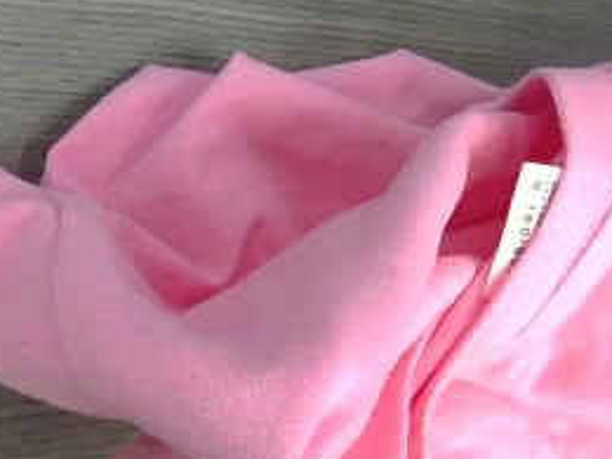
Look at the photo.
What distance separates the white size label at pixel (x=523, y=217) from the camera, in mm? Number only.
197
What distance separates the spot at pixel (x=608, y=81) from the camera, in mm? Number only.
210
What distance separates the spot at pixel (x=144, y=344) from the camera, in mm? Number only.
145
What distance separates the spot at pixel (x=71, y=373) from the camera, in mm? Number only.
155
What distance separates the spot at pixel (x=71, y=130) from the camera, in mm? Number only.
221
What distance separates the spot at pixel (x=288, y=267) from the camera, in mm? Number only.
162
